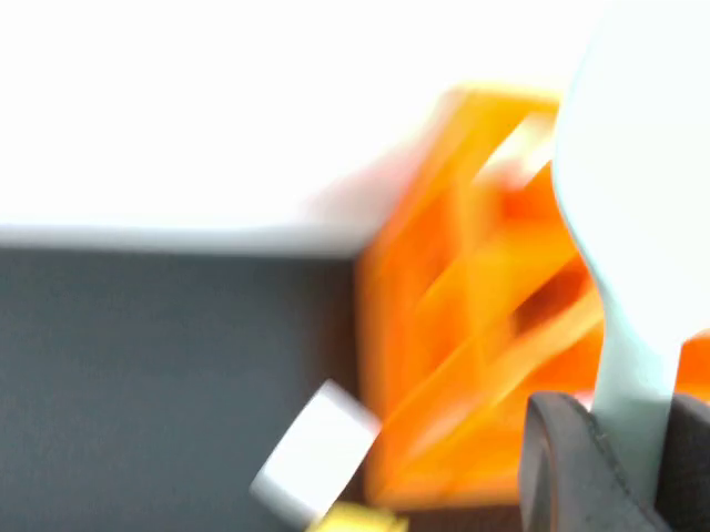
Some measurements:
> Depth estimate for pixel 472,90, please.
I'd say 32.3 centimeters.
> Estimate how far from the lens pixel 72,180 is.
Roughly 35.7 centimeters.
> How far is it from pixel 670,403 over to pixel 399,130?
Around 27.0 centimeters.
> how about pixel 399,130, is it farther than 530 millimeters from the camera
Nope.
